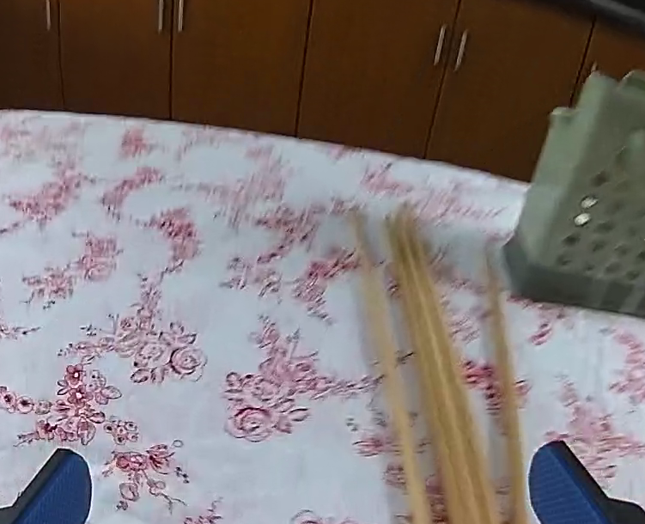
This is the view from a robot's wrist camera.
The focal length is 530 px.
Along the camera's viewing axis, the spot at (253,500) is 7 inches out.
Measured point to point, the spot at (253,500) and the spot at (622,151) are 9 inches apart.
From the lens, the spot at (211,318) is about 10 inches away.
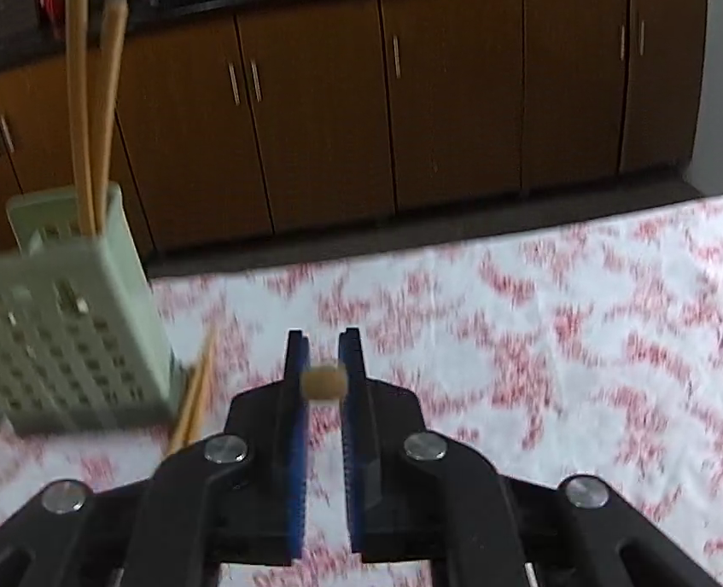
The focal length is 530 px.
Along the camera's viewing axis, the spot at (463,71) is 51 inches out.
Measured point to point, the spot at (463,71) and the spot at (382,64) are 9 inches apart.
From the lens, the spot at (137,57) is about 45 inches away.
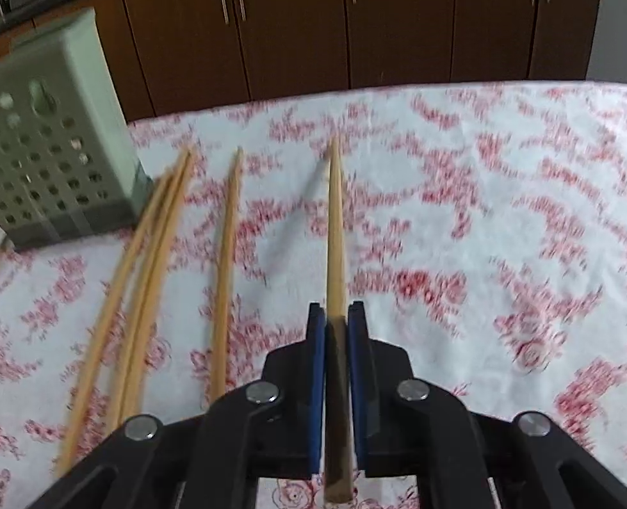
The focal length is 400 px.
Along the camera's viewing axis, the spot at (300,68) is 49 inches out.
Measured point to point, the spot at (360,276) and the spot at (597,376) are 5 inches apart.
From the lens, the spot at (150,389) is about 7 inches away.
